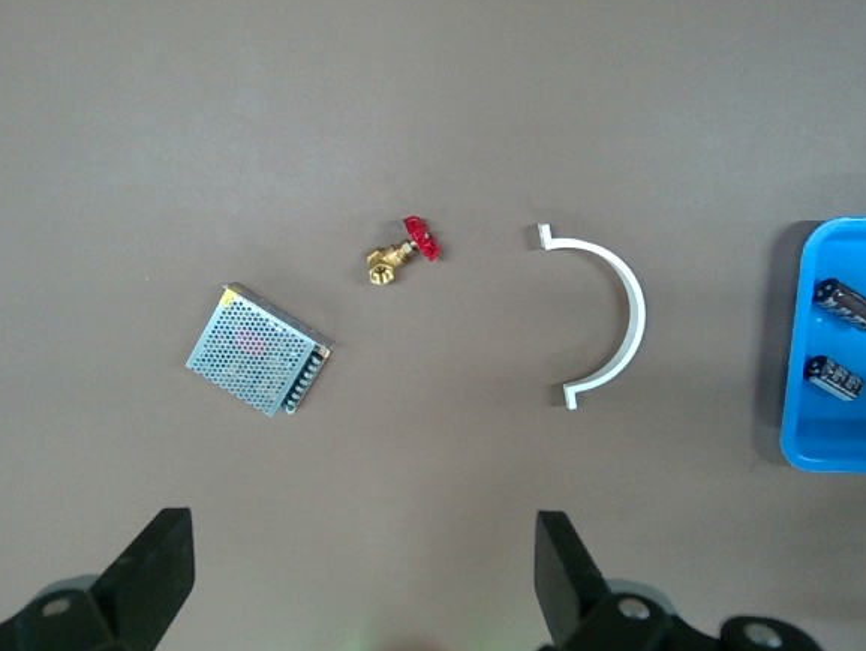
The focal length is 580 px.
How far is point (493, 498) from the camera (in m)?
0.665
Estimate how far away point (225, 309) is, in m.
0.608
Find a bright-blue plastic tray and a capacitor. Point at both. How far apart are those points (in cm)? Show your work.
Bright-blue plastic tray: pixel (826, 429), depth: about 62.4 cm
Capacitor: pixel (823, 369), depth: about 58.7 cm
Gap in the image plane: about 7.4 cm
Depth gap = 62.4 - 58.7 = 3.7 cm
Straight-line distance = sqrt(gap in the image plane^2 + depth gap^2) = sqrt(7.4^2 + 3.7^2) = 8.3 cm
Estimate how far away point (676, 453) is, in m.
0.643
